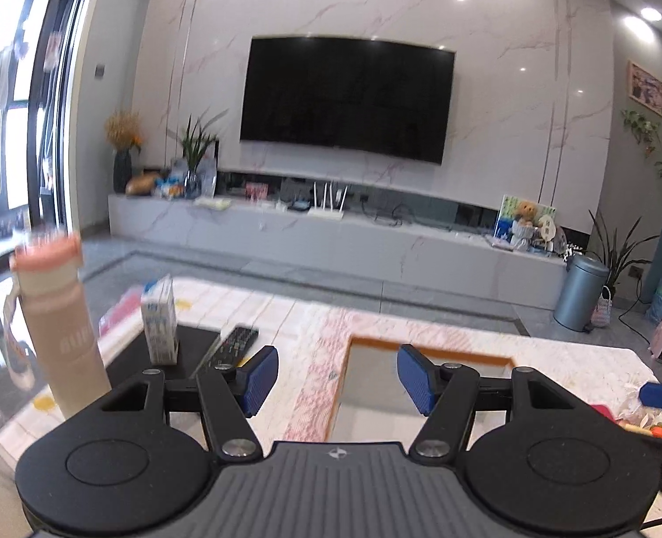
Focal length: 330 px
- the spot at (x=122, y=331)/the spot at (x=222, y=13) farther from lens: The spot at (x=222, y=13).
- the spot at (x=458, y=216)/the spot at (x=273, y=306) farther from lens: The spot at (x=458, y=216).
- the spot at (x=537, y=140) depth from viewpoint: 1.58m.
- real distance the spot at (x=122, y=331) to the spot at (x=458, y=216): 1.82m.
- the spot at (x=376, y=186) observed depth: 1.88m.
- the spot at (x=601, y=295) distance from lens: 1.48m.
